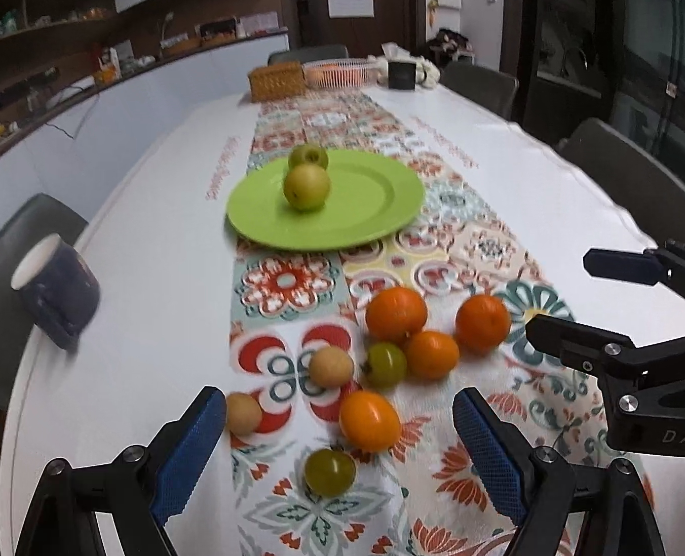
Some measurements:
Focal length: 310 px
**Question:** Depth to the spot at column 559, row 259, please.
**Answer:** 10.8 inches

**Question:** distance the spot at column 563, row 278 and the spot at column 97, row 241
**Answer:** 23.3 inches

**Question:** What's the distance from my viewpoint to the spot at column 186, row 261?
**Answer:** 11.7 inches

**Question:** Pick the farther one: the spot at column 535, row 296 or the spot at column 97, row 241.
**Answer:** the spot at column 97, row 241

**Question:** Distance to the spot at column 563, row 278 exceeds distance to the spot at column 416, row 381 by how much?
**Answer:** 2.4 inches

